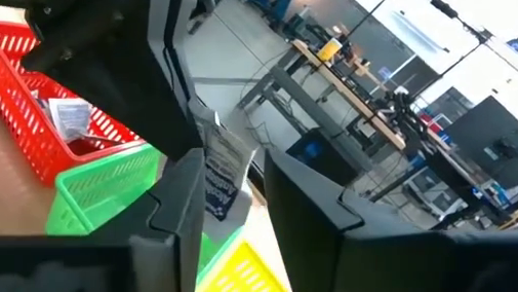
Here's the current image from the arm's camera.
lateral and vertical end effector move to the yellow bin near (244,279) (inches): 0.8 right; 7.6 down
TCP to the yellow bin near (244,279) along tool axis (inches): 5.1
the white packet near (71,110) fingertip range (inches): 10.5
